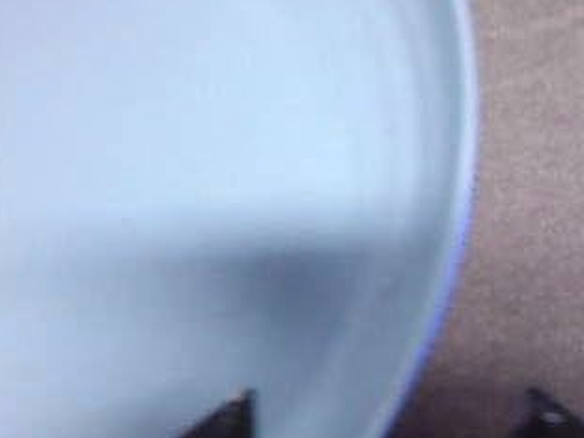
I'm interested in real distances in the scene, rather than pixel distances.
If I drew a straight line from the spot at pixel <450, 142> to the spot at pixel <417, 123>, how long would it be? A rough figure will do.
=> ~11 millimeters
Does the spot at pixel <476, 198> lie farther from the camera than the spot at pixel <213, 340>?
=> yes
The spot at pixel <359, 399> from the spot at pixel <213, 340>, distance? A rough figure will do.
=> ~38 millimeters
